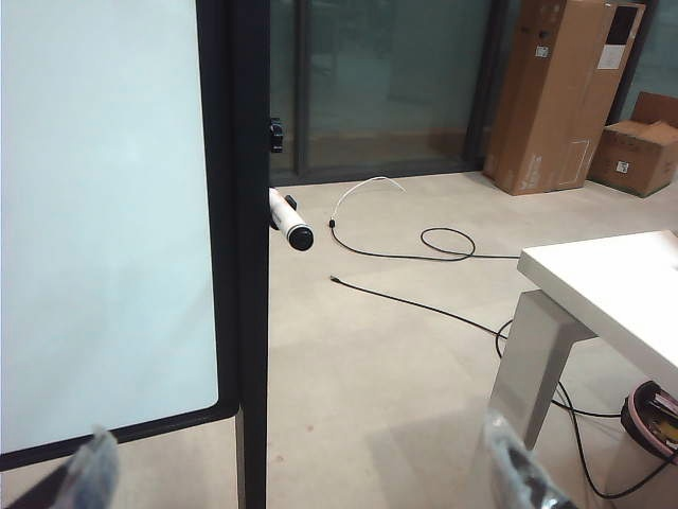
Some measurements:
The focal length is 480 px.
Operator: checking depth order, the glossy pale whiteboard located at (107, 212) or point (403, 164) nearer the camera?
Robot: The glossy pale whiteboard located at (107, 212) is in front.
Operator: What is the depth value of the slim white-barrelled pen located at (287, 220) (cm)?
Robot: The slim white-barrelled pen located at (287, 220) sits about 29.4 cm away.
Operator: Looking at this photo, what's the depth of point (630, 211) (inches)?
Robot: That's 102.3 in.
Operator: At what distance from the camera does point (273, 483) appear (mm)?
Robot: Roughly 1060 mm.
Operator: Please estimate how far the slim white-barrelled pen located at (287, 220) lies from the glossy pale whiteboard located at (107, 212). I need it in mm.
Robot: 106 mm
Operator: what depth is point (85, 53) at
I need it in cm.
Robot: Depth: 24.5 cm.
